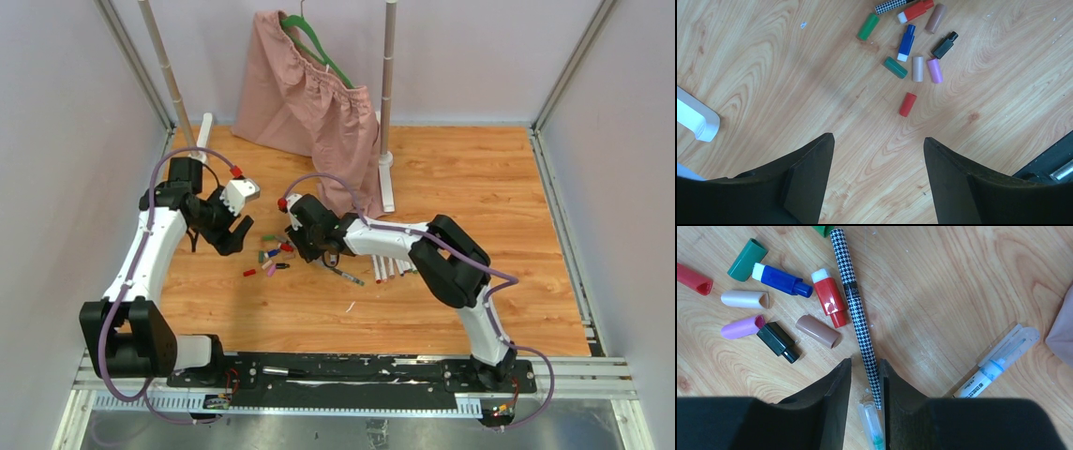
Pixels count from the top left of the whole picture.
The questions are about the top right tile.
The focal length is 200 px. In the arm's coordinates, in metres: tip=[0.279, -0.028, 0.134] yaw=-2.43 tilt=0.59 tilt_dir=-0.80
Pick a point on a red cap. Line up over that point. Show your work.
Red cap: at (907, 104)
Going straight down, the gripper lands at: (882, 102)
Offset right in the image: about 0.033 m
Offset up in the image: about 0.000 m
Image right, in the arm's axes = (cos(yaw), sin(yaw)) = (cos(-2.43), sin(-2.43)) = (-0.757, -0.653)
Image up, in the arm's axes = (-sin(yaw), cos(yaw)) = (0.653, -0.757)
Move = offset right * image right + offset up * image up = 0.033 * (-0.757, -0.653) + 0.000 * (0.653, -0.757) = (-0.025, -0.022) m
Target = tip + move = (0.279, -0.028) + (-0.025, -0.022) = (0.254, -0.050) m
Distance to move = sqrt((-0.025)^2 + (-0.022)^2) = 0.033 m
Already lined up (within 0.02 m)? 0.033 >= 0.02, so no
